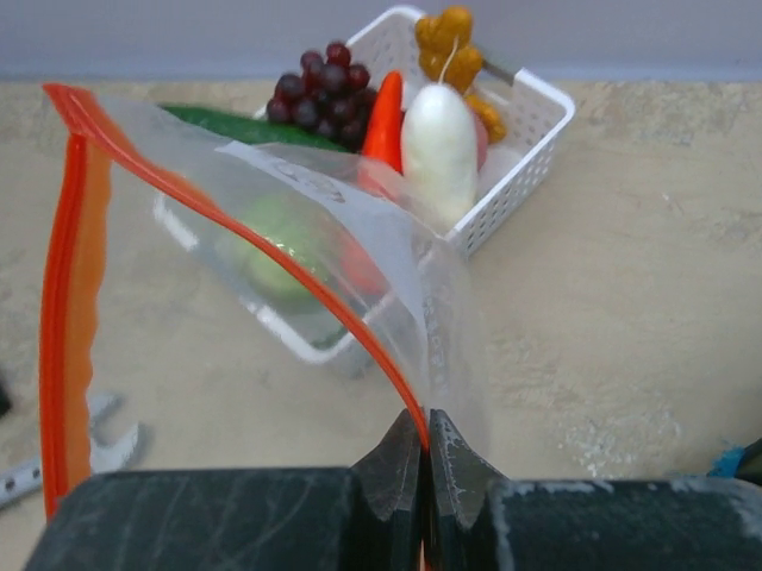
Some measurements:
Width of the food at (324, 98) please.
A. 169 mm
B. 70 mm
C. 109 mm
B.
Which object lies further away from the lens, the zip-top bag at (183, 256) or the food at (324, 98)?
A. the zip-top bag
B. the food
A.
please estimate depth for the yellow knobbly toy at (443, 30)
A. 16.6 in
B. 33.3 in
A.
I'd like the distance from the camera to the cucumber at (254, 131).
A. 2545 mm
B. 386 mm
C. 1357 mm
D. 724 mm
B.
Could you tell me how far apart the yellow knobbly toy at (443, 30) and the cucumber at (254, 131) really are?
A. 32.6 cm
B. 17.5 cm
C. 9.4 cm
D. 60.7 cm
B.
